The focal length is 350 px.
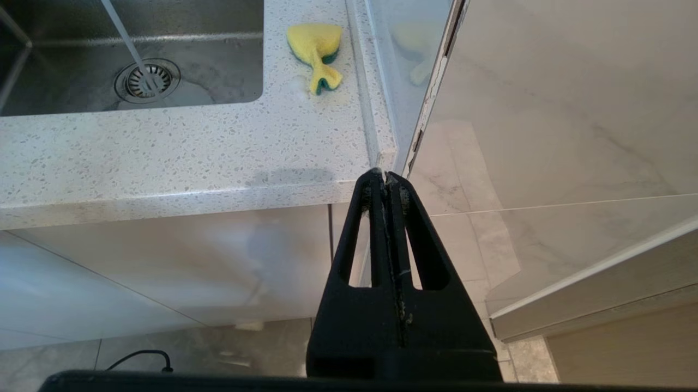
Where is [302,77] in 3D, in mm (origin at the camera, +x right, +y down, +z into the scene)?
(-50, -122, 353)

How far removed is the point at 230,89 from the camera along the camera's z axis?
61.6 cm

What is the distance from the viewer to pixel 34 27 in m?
0.622

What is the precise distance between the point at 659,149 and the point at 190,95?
638 millimetres

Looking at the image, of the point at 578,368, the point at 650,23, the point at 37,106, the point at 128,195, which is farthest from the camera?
the point at 578,368

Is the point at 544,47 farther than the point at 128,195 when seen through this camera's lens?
No

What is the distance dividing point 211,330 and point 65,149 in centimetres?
84.3

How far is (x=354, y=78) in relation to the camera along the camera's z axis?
35.2cm

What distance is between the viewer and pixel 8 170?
291 mm

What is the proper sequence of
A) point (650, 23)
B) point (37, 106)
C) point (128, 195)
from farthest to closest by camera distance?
1. point (37, 106)
2. point (128, 195)
3. point (650, 23)

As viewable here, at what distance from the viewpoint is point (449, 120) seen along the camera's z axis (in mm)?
215

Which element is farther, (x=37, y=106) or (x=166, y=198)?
(x=37, y=106)

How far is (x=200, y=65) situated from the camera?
2.105 feet

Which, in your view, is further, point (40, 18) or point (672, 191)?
point (40, 18)

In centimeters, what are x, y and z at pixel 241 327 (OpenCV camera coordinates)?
(-32.1, 38.0, 101.8)

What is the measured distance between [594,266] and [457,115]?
1.994 feet

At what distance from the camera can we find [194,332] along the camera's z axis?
1007mm

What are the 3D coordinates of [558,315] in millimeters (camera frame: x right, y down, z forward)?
(489, 279, 820)

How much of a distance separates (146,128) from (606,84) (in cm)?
35.4

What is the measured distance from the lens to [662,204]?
1.283ft

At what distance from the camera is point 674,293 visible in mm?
587

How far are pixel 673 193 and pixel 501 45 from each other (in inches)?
13.16

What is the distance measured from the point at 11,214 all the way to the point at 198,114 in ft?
0.557
